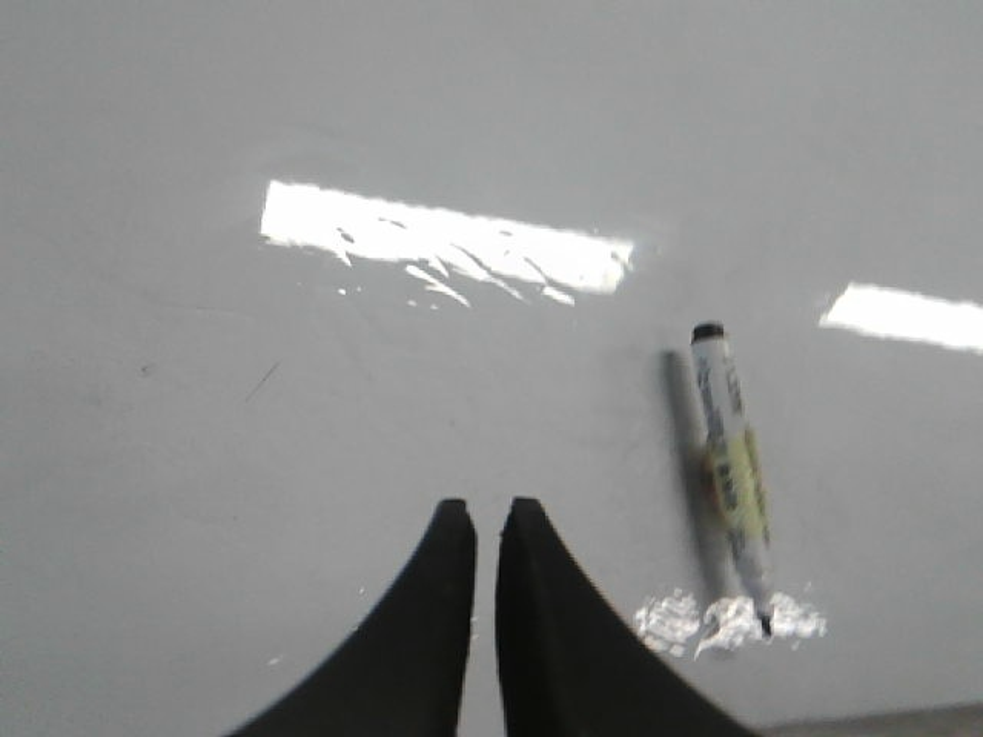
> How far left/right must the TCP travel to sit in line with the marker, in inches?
3.9 in to the right
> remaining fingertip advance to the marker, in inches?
6.9 in
